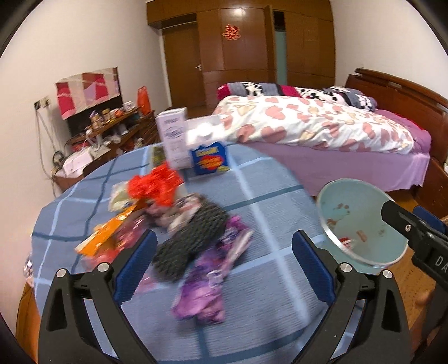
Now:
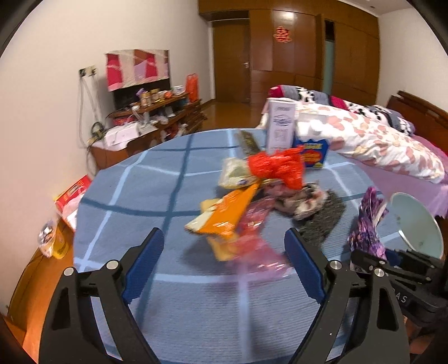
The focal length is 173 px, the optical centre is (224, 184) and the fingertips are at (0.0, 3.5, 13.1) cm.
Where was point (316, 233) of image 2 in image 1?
[173, 251]
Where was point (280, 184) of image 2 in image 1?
[155, 202]
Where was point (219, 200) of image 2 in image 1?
[103, 225]
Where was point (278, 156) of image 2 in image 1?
[148, 176]
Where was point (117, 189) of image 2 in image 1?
[54, 222]
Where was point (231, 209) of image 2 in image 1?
[103, 233]
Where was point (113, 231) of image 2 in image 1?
[52, 255]
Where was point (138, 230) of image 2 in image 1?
[66, 253]
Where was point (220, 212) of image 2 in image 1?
[98, 236]
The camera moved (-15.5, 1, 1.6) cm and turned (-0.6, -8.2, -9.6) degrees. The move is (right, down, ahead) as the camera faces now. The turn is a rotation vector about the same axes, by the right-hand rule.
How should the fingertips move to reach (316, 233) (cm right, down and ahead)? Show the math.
In image 1: (173, 251)
Lens distortion: too large to triangulate
Depth by eye ≈ 18.2 cm
Right of the camera ≈ 11.2 cm
Down from the camera ≈ 5.9 cm
From the fingertips = (right, down, depth) − fingertips = (11.2, 5.9, 18.2) − (0.0, 3.5, 13.1) = (11.2, 2.4, 5.1) cm
Between the fingers? no
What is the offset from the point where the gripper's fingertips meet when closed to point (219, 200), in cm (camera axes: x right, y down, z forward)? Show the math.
In image 1: (103, 225)
Lens distortion: too large to triangulate
Depth by eye ≈ 21.9 cm
Right of the camera = (x − centre x) × depth ÷ focal length = (219 − 224) × 21.9 ÷ 173 = -0.6 cm
Down from the camera = (y − centre y) × depth ÷ focal length = (200 − 184) × 21.9 ÷ 173 = 2.0 cm
From the fingertips = (right, down, depth) − fingertips = (-0.6, 2.0, 21.9) − (0.0, 3.5, 13.1) = (-0.6, -1.5, 8.8) cm
Between the fingers? no
